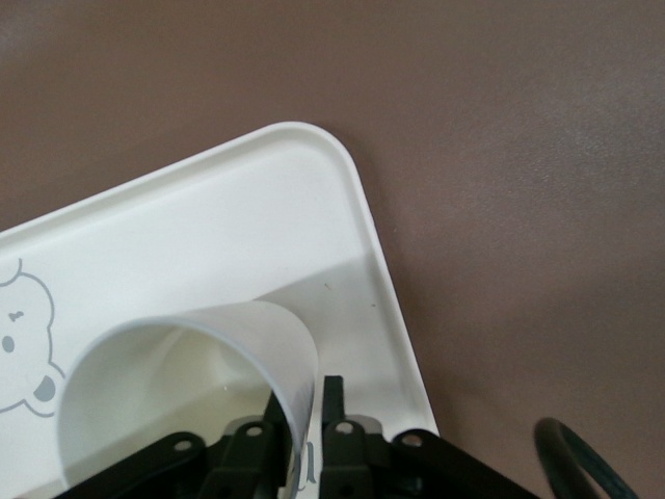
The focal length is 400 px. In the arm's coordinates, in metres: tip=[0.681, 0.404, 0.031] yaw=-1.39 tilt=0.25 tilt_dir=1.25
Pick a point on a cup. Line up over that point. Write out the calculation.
Cup: at (192, 371)
Going straight down, the gripper lands at: (308, 397)
Offset right in the picture ≈ -0.059 m
Offset up in the picture ≈ 0.005 m
Picture right, in the arm's axes = (cos(yaw), sin(yaw)) = (cos(-1.39), sin(-1.39)) = (0.180, -0.984)
Picture up, in the arm's axes = (-sin(yaw), cos(yaw)) = (0.984, 0.180)
Move = offset right · picture right + offset up · picture up = -0.059 · (0.180, -0.984) + 0.005 · (0.984, 0.180) = (-0.006, 0.059) m
New position = tip + move = (0.681, 0.404) + (-0.006, 0.059) = (0.675, 0.463) m
Distance to move = √((-0.006)² + 0.059²) = 0.059 m
Lined up before moving (within 0.02 m)? 0.059 ≥ 0.02, so no
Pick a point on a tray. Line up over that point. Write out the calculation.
Tray: at (262, 217)
Going straight down, the gripper lands at: (308, 397)
Offset right in the picture ≈ -0.032 m
Offset up in the picture ≈ 0.077 m
Picture right, in the arm's axes = (cos(yaw), sin(yaw)) = (cos(-1.39), sin(-1.39)) = (0.180, -0.984)
Picture up, in the arm's axes = (-sin(yaw), cos(yaw)) = (0.984, 0.180)
Move = offset right · picture right + offset up · picture up = -0.032 · (0.180, -0.984) + 0.077 · (0.984, 0.180) = (0.070, 0.045) m
New position = tip + move = (0.681, 0.404) + (0.070, 0.045) = (0.751, 0.449) m
Distance to move = √(0.070² + 0.045²) = 0.083 m
Lined up before moving (within 0.02 m)? 0.083 ≥ 0.02, so no
